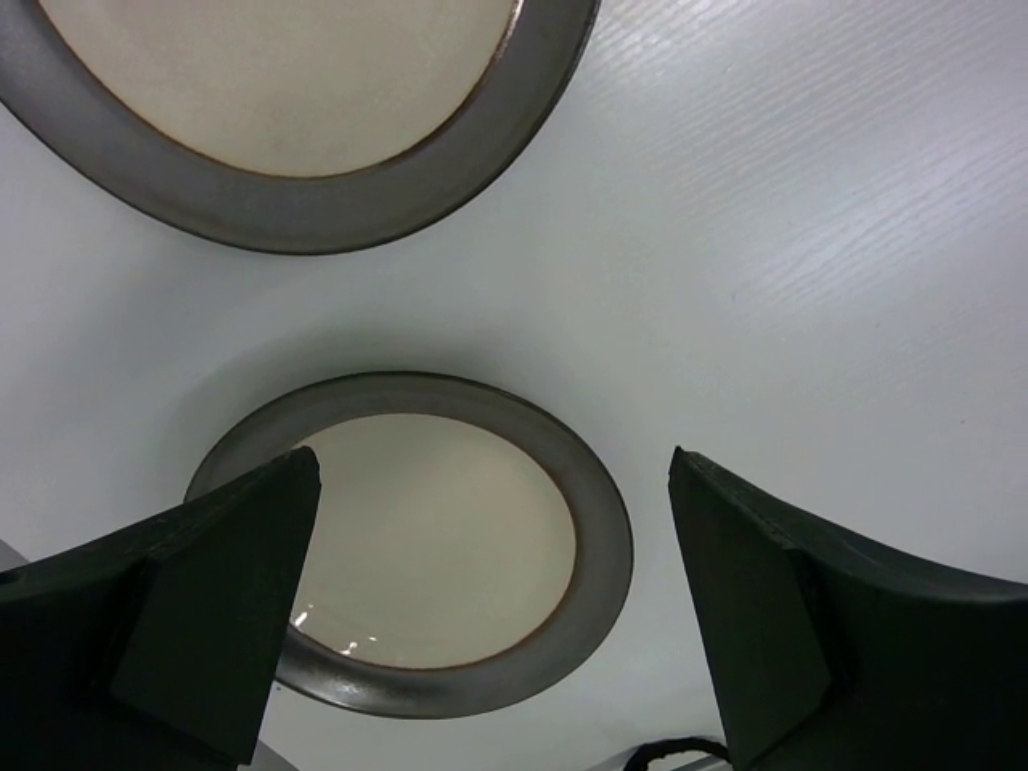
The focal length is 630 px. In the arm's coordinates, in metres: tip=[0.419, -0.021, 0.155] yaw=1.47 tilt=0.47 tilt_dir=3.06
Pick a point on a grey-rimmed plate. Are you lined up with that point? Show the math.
Grey-rimmed plate: at (490, 683)
Spot straight below the gripper: (505, 302)
Error right in the image ≈ -0.012 m
Error up in the image ≈ -0.220 m
Image right, in the arm's axes = (cos(yaw), sin(yaw)) = (cos(1.47), sin(1.47)) = (0.101, 0.995)
Image up, in the arm's axes = (-sin(yaw), cos(yaw)) = (-0.995, 0.101)
Move = error right * image right + error up * image up = -0.012 * (0.101, 0.995) + (-0.220) * (-0.995, 0.101) = (0.218, -0.034) m
New position = tip + move = (0.419, -0.021) + (0.218, -0.034) = (0.637, -0.055) m
Distance to move = sqrt(0.218^2 + (-0.034)^2) = 0.221 m
Lined up (within 0.02 m)? 0.221 >= 0.02, so no
